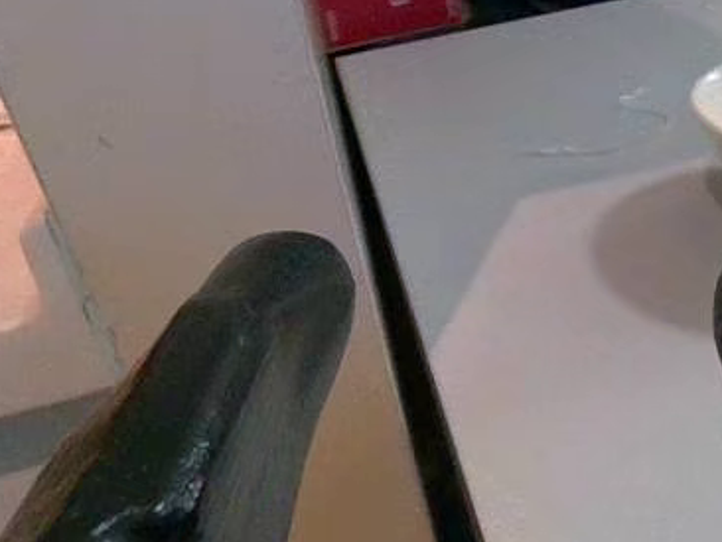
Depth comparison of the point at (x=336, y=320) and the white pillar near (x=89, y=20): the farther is the white pillar near (x=89, y=20).
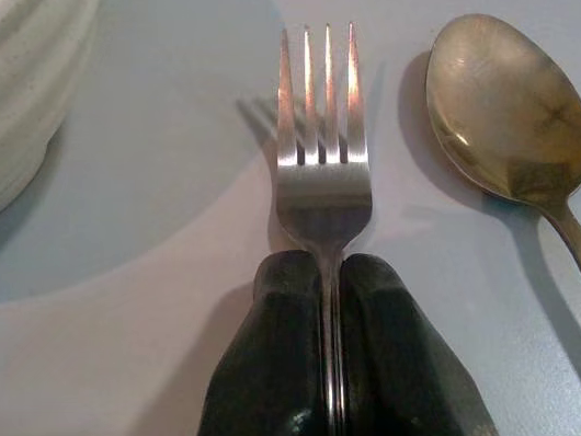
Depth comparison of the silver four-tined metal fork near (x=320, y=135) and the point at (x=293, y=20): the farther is the point at (x=293, y=20).
